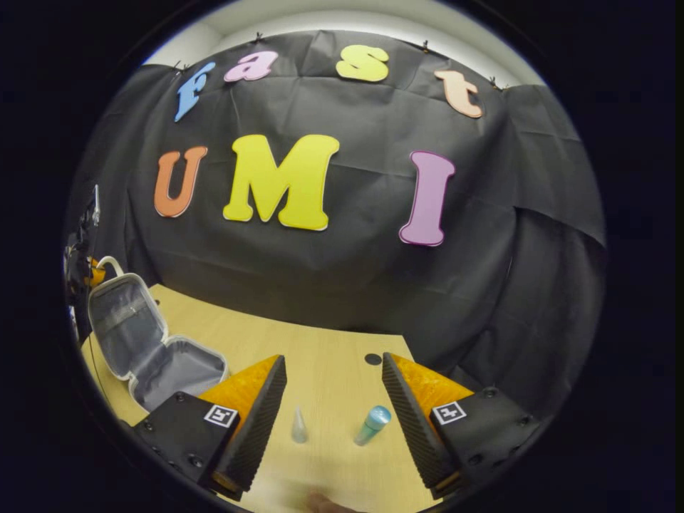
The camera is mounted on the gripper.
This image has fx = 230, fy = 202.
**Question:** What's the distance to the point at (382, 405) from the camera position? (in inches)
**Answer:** 18.1

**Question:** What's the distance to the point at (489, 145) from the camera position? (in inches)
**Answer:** 25.5

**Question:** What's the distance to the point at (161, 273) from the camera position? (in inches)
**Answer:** 31.0

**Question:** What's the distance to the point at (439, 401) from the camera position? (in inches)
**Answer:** 3.1

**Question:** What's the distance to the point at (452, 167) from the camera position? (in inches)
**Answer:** 25.0

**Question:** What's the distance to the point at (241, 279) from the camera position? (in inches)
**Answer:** 29.1

